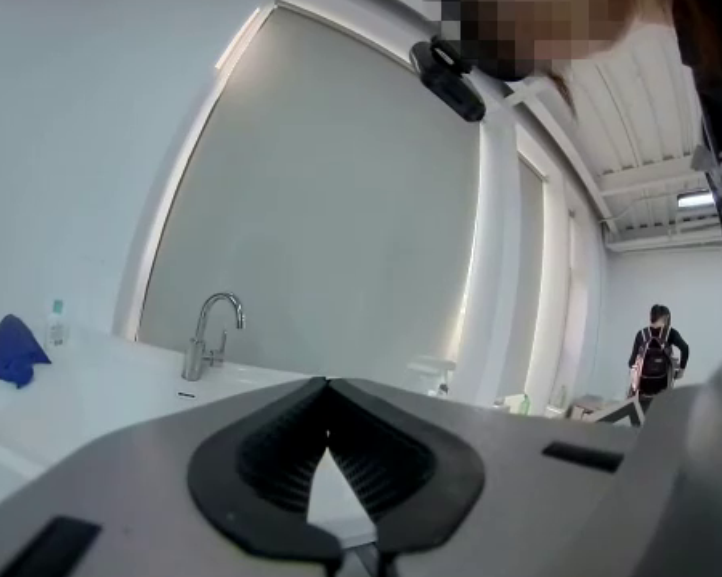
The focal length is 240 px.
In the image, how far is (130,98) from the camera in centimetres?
41.3

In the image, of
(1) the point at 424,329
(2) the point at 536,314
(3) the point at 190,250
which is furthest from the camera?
(2) the point at 536,314

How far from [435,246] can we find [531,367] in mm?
1557

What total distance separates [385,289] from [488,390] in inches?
35.00

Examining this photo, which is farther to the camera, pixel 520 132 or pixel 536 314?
pixel 536 314

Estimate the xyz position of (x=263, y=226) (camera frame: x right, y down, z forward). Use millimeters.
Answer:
(-360, -229, 833)

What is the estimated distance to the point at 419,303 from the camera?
1239mm

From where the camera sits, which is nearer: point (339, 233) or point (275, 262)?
point (275, 262)

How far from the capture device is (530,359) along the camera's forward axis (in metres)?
1.916

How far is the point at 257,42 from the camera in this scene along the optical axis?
737mm

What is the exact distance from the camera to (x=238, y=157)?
2.511ft

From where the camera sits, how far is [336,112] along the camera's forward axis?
0.949m

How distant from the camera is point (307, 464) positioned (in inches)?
3.57

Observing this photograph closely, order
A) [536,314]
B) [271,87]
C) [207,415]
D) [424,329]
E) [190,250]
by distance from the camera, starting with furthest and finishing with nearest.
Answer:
[536,314] → [424,329] → [271,87] → [190,250] → [207,415]

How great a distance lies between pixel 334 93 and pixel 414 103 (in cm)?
53.2

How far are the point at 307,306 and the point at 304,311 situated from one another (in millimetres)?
23

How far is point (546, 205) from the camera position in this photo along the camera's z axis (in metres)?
2.011

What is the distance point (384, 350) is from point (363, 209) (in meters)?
0.659

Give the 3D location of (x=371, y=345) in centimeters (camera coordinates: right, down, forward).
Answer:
(5.0, 26.0, 110.4)

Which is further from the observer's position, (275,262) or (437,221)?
(437,221)

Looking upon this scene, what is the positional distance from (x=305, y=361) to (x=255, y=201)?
662 millimetres

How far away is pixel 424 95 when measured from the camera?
1224 millimetres

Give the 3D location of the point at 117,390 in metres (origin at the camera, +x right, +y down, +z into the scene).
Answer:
(-0.536, 0.254, 0.373)
